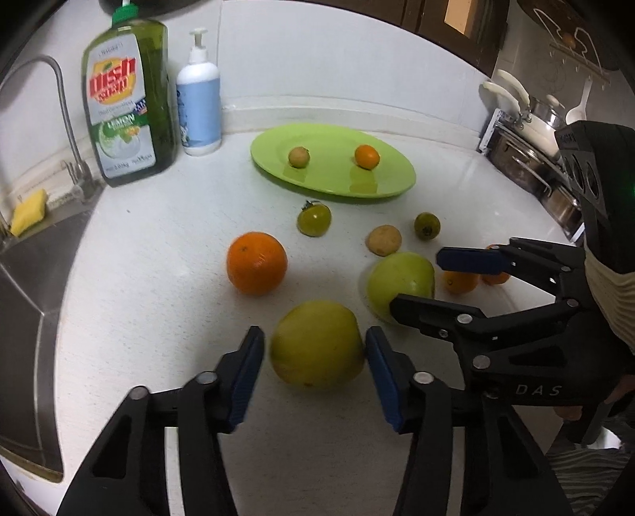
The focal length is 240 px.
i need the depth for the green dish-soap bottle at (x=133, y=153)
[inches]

8.2

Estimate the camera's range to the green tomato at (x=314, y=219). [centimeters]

19.3

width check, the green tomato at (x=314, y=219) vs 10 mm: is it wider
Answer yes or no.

Yes

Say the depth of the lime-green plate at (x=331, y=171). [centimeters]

28.3

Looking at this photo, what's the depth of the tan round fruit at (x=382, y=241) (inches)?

7.6

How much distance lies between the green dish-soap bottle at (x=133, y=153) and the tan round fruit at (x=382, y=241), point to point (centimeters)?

29.8

